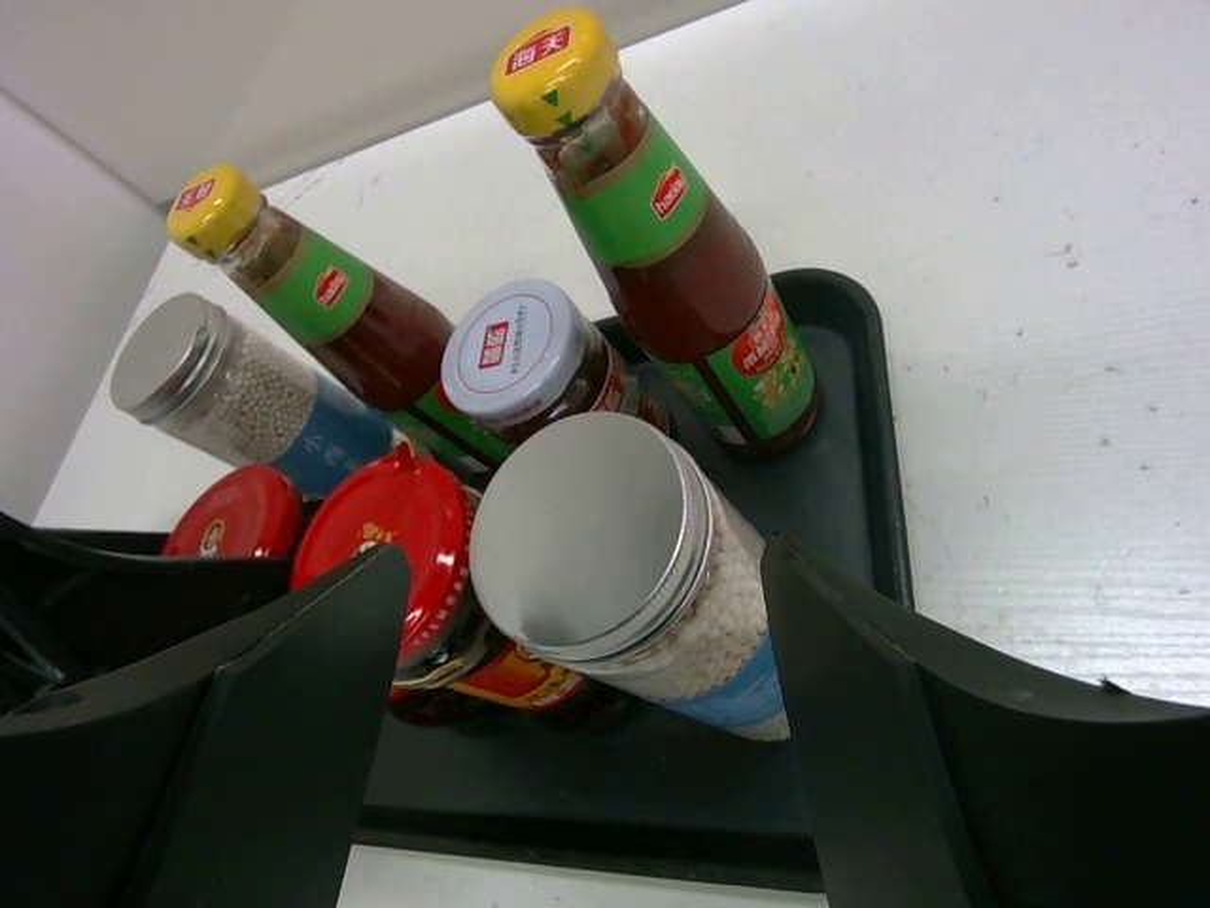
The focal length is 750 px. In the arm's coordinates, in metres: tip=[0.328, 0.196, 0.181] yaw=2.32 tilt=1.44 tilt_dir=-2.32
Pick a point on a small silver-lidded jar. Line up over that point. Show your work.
Small silver-lidded jar: at (615, 562)
Going straight down, the gripper lands at: (609, 575)
Gap right in the picture ≈ 0.002 m
Gap up in the picture ≈ 0.002 m
Picture right, in the arm's axes = (cos(yaw), sin(yaw)) = (cos(2.32), sin(2.32)) = (-0.681, 0.732)
Picture up, in the arm's axes = (-sin(yaw), cos(yaw)) = (-0.732, -0.681)
Move = gap right × picture right + gap up × picture up = 0.002 × (-0.681, 0.732) + 0.002 × (-0.732, -0.681) = (-0.003, 0.000) m
Target = tip + move = (0.328, 0.196) + (-0.003, 0.000) = (0.325, 0.196) m
Length of the move = √((-0.003)² + 0.000²) = 0.003 m
Lined up already (within 0.02 m)? 0.003 < 0.02, so yes
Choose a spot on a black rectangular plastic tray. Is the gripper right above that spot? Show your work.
Black rectangular plastic tray: at (653, 795)
Going straight down, the gripper lands at: (609, 575)
Gap right in the picture ≈ -0.062 m, ignoring height (the point only appears right of the landing spot because of the viewpoint)
Gap up in the picture ≈ -0.023 m
Picture right, in the arm's axes = (cos(yaw), sin(yaw)) = (cos(2.32), sin(2.32)) = (-0.681, 0.732)
Picture up, in the arm's axes = (-sin(yaw), cos(yaw)) = (-0.732, -0.681)
Move = gap right × picture right + gap up × picture up = -0.062 × (-0.681, 0.732) + (-0.023) × (-0.732, -0.681) = (0.059, -0.030) m
Target = tip + move = (0.328, 0.196) + (0.059, -0.030) = (0.387, 0.166) m
Length of the move = √(0.059² + (-0.030)²) = 0.066 m
Lined up (within 0.02 m)? 0.066 ≥ 0.02, so no
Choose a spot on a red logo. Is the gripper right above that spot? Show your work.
Red logo: at (549, 42)
Going straight down, the gripper lands at: (609, 575)
Gap right in the picture ≈ 0.011 m, ignoring height (the point only appears left of the landing spot because of the viewpoint)
Gap up in the picture ≈ 0.121 m
Picture right, in the arm's axes = (cos(yaw), sin(yaw)) = (cos(2.32), sin(2.32)) = (-0.681, 0.732)
Picture up, in the arm's axes = (-sin(yaw), cos(yaw)) = (-0.732, -0.681)
Move = gap right × picture right + gap up × picture up = 0.011 × (-0.681, 0.732) + 0.121 × (-0.732, -0.681) = (-0.096, -0.074) m
Target = tip + move = (0.328, 0.196) + (-0.096, -0.074) = (0.232, 0.122) m
Length of the move = √((-0.096)² + (-0.074)²) = 0.121 m
Lined up (within 0.02 m)? 0.121 ≥ 0.02, so no
